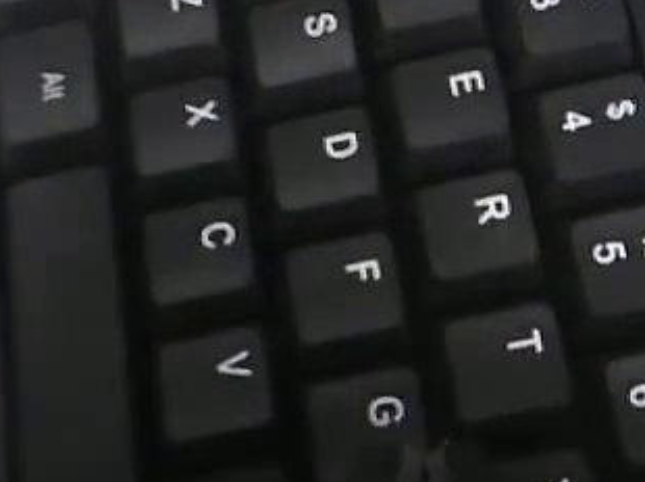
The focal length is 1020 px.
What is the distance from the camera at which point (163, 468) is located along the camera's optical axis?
0.438 ft

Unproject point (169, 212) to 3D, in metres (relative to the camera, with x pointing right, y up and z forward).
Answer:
(-0.021, 0.004, 0.144)

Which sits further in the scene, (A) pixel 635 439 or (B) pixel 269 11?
(B) pixel 269 11

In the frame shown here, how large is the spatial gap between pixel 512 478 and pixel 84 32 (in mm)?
90

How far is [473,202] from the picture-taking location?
135 mm

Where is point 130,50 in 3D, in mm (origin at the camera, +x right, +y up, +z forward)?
(-28, 27, 153)

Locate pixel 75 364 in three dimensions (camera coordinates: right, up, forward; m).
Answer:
(-0.033, -0.017, 0.140)

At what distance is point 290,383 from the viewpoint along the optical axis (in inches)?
5.24

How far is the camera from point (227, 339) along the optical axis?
0.136m

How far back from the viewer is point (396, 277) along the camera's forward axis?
134 millimetres

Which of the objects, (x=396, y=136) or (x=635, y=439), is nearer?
(x=635, y=439)

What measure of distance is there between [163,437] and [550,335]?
0.168 ft

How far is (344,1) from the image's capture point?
0.149 m

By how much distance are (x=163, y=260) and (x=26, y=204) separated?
23 millimetres

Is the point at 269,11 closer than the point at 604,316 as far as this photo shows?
No

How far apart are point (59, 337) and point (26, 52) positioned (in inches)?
1.75

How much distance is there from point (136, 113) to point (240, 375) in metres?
0.042

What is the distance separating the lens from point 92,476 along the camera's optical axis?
13.5 cm

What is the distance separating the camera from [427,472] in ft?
0.343

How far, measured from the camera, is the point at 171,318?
0.139 metres
